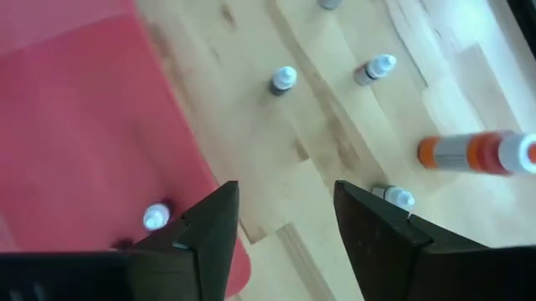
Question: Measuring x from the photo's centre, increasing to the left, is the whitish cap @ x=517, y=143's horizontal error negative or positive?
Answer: negative

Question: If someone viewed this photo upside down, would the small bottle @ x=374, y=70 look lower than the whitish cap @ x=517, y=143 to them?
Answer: yes

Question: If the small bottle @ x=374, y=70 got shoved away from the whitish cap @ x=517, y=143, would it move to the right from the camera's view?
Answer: no

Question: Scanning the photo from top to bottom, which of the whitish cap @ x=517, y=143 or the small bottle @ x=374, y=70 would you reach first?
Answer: the small bottle

